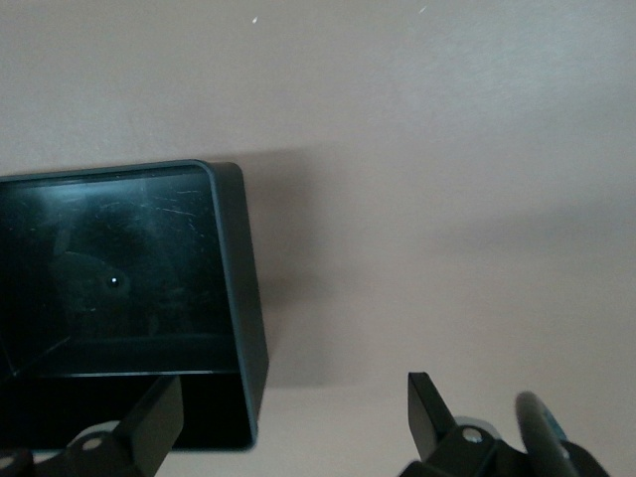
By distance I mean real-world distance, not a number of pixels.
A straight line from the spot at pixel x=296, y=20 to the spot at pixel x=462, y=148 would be 177 millimetres long.
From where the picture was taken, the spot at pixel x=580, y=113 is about 317 millimetres away.
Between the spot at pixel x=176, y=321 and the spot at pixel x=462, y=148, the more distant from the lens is the spot at pixel x=176, y=321.
